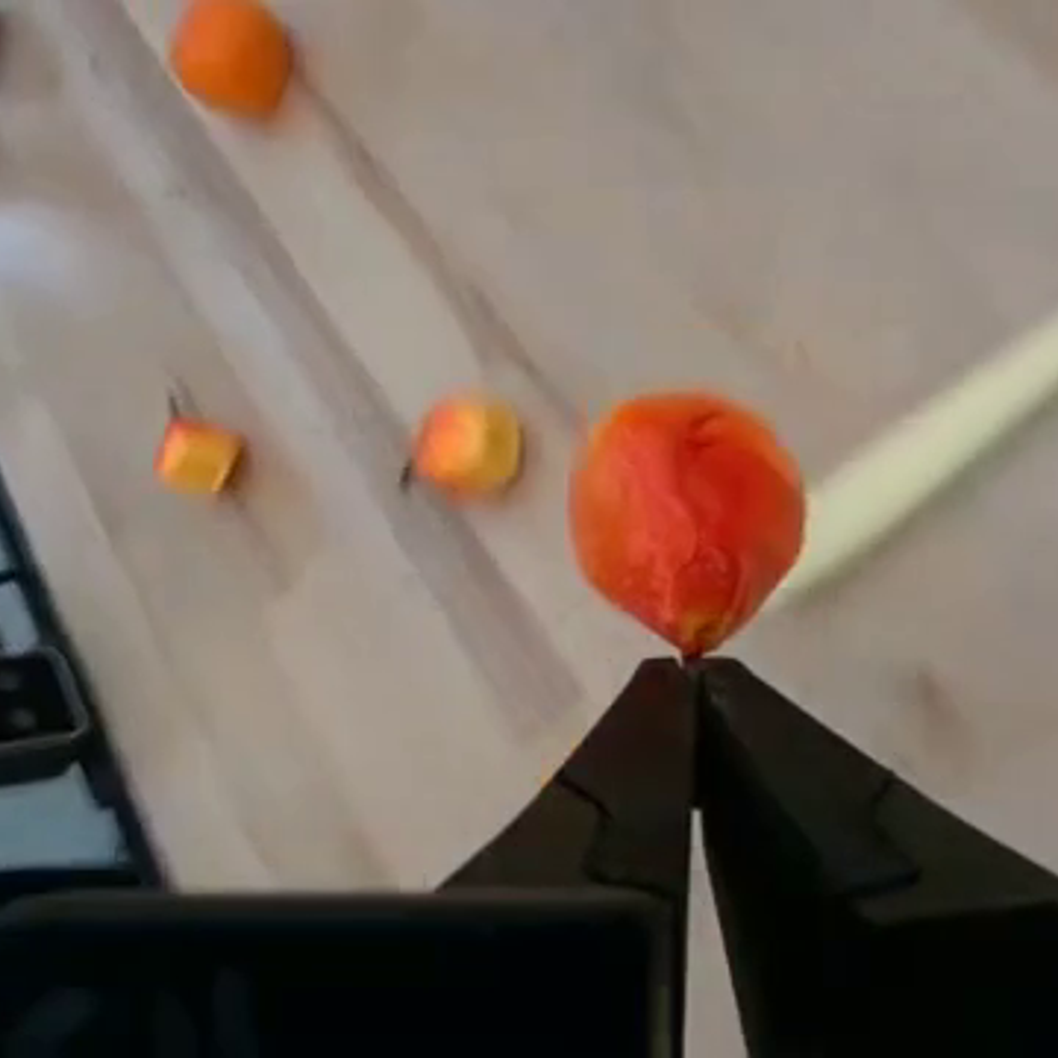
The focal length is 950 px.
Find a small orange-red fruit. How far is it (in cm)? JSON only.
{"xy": [683, 521], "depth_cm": 10.6}
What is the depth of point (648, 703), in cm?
9.1
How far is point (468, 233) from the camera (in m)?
0.30
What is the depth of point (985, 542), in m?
0.21
